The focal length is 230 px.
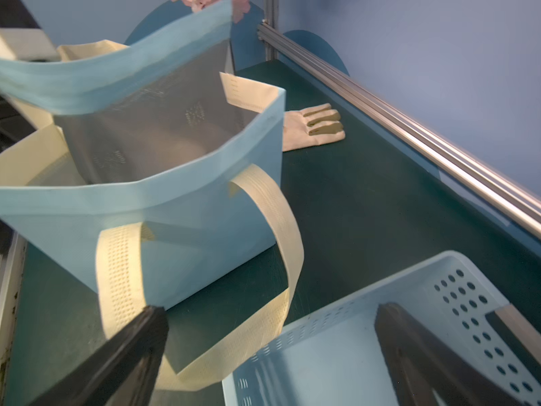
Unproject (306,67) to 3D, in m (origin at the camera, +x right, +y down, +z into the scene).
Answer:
(0.101, -0.354, 0.623)

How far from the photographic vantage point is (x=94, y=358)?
6.6 cm

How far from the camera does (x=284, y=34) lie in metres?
0.708

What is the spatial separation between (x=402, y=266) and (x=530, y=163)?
9.25 inches

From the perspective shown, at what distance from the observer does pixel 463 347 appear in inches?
11.76

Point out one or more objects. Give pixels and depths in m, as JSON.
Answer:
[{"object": "basket", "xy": [321, 368], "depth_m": 0.288}]

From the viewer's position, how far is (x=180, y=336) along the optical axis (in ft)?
1.031

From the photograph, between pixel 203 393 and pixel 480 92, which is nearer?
pixel 203 393

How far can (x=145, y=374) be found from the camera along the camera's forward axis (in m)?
0.085

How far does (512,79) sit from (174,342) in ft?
1.908

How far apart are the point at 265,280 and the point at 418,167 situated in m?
0.385

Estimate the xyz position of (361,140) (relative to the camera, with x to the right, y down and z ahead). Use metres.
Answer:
(0.213, -0.139, 0.534)

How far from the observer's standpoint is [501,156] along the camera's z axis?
37.1cm

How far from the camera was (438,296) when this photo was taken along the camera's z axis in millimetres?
318

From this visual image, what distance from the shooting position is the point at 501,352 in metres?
0.271

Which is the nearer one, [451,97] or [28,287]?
[28,287]

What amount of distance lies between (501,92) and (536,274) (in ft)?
0.847

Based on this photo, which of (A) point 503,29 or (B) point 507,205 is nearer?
(A) point 503,29
